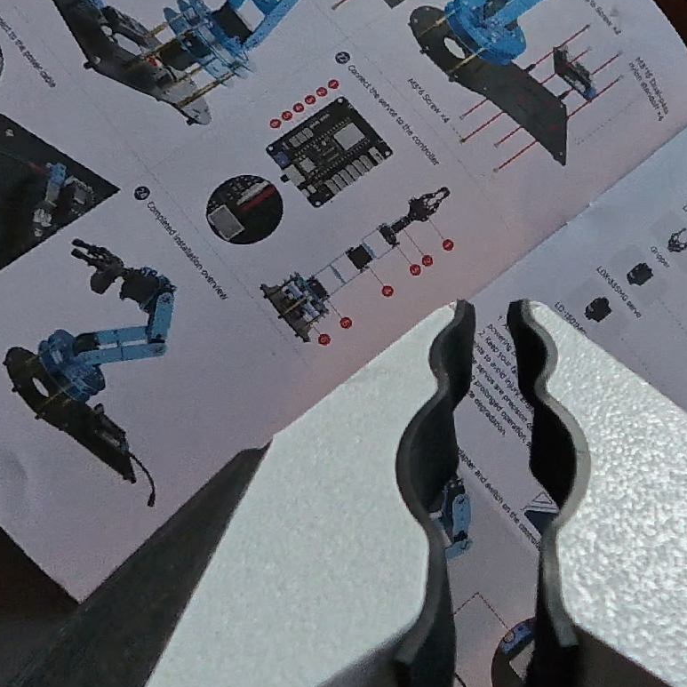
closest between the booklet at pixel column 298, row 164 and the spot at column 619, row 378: spot at column 619, row 378
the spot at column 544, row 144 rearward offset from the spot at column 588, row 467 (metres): 0.168
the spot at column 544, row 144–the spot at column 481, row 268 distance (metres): 0.052
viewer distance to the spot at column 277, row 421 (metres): 0.246
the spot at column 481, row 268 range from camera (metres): 0.253
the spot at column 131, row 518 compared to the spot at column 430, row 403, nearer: spot at column 430, row 403
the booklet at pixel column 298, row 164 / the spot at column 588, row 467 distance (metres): 0.196
